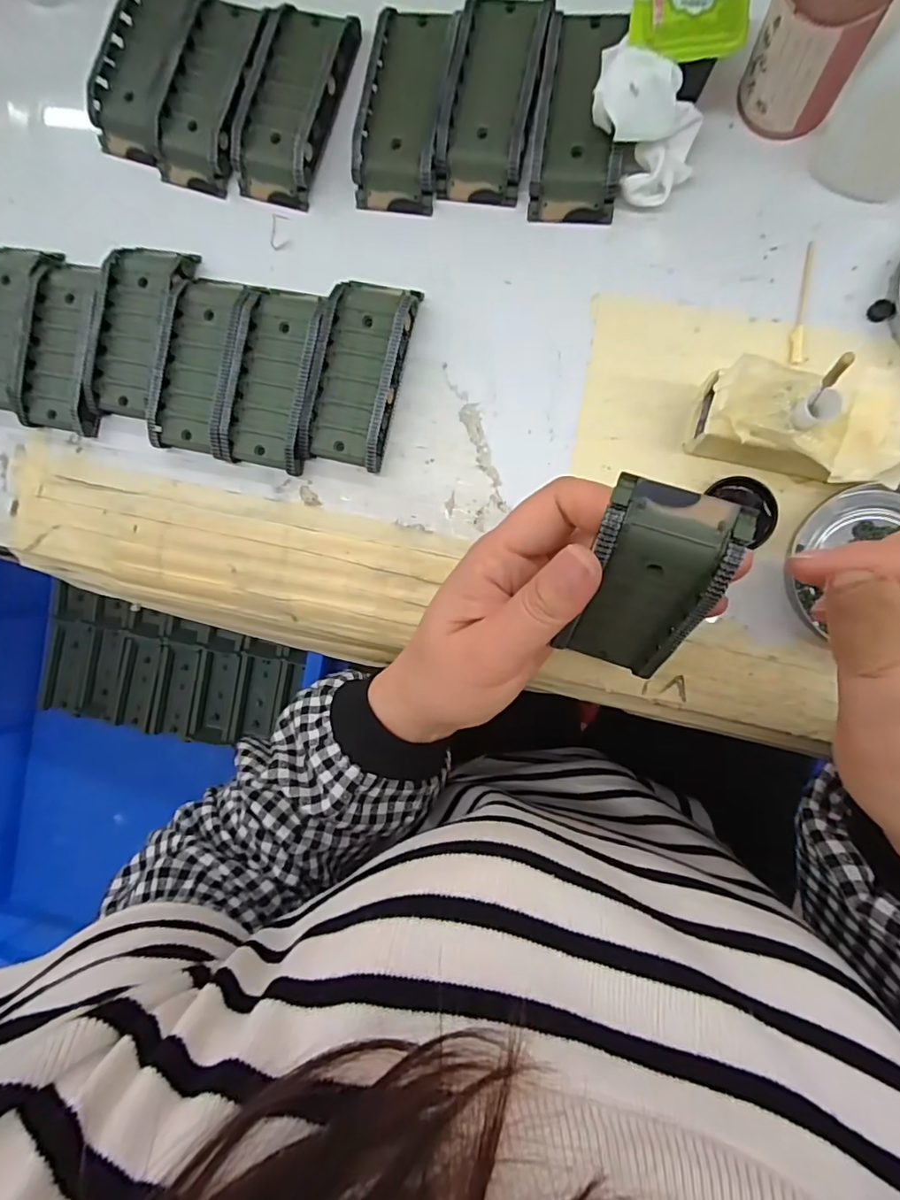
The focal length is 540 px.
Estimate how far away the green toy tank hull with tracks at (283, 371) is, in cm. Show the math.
Edges: (290, 293), (263, 466)
Actual size ≈ 9.4 cm
Size in pixels = √((290 - 263)² + (466 - 293)²) = 175 px
Distance from the camera = focal length · actual size / size in pixels = 540 · 9.4 / 175 = 29.0 cm
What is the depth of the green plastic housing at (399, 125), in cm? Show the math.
Edges: (415, 12), (387, 211)
Actual size ≈ 10.4 cm
Size in pixels = √((415 - 387)² + (211 - 12)²) = 201 px
Distance from the camera = focal length · actual size / size in pixels = 540 · 10.4 / 201 = 27.9 cm
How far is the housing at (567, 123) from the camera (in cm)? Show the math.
Edges: (582, 15), (573, 224)
Actual size ≈ 10.4 cm
Size in pixels = √((582 - 573)² + (224 - 15)²) = 209 px
Distance from the camera = focal length · actual size / size in pixels = 540 · 10.4 / 209 = 26.9 cm
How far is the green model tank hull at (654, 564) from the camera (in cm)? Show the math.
Edges: (694, 492), (623, 668)
Actual size ≈ 7.0 cm
Size in pixels = √((694 - 623)² + (668 - 492)²) = 190 px
Distance from the camera = focal length · actual size / size in pixels = 540 · 7.0 / 190 = 19.9 cm
